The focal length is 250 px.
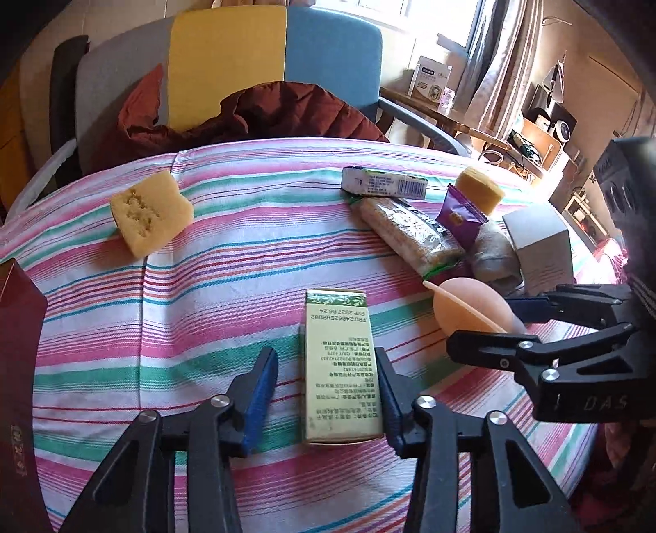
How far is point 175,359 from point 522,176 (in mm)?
2233

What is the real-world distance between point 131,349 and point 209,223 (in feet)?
0.382

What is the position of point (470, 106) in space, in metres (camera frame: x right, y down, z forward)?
(0.920, -1.114, 1.060)

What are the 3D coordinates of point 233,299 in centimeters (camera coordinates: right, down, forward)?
(-5.4, 0.9, 14.7)

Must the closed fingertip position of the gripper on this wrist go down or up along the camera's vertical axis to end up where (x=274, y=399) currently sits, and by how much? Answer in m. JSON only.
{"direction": "down", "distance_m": 0.022}

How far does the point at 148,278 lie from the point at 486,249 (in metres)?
0.264

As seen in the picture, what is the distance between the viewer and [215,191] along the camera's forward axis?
0.705 ft

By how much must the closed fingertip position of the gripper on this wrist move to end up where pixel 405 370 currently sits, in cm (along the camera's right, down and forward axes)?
(4.9, 1.5, 0.5)

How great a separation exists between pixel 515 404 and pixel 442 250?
0.422 feet

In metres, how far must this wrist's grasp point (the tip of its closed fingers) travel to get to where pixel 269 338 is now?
0.030

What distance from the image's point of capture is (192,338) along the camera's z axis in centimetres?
12.9

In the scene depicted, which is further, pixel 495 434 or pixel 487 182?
pixel 487 182

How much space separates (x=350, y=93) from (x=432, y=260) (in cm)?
87.4

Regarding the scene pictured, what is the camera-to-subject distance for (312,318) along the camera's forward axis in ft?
0.366

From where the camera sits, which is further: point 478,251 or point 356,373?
point 478,251

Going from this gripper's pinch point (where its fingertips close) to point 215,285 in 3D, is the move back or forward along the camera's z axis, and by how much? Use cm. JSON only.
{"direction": "forward", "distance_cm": 2.0}

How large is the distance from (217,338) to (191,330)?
0.061ft

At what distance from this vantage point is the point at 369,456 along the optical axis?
0.102m

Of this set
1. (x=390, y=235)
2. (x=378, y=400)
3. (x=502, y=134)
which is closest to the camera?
(x=378, y=400)

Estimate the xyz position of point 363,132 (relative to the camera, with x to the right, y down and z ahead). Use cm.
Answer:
(8.7, -33.0, 46.4)

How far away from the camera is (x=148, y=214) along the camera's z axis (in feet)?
0.482

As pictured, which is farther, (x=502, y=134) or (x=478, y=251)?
(x=502, y=134)

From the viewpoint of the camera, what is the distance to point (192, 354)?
0.403 ft

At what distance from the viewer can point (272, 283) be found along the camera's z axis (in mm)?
160

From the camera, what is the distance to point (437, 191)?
0.299 meters

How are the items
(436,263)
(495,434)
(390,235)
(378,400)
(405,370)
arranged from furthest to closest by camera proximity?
(390,235), (436,263), (405,370), (378,400), (495,434)

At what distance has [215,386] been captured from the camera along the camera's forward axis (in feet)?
0.375
